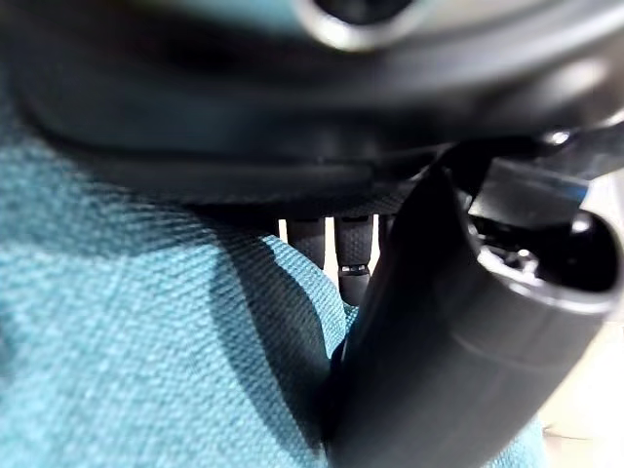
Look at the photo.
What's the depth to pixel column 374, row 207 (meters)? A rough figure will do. 0.09 m
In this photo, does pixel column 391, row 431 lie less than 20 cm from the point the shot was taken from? yes
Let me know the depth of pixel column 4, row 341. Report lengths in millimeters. 39 mm
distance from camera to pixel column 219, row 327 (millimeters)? 69 mm
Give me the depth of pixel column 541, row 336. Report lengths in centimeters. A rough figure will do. 5 cm
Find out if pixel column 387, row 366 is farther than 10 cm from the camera no
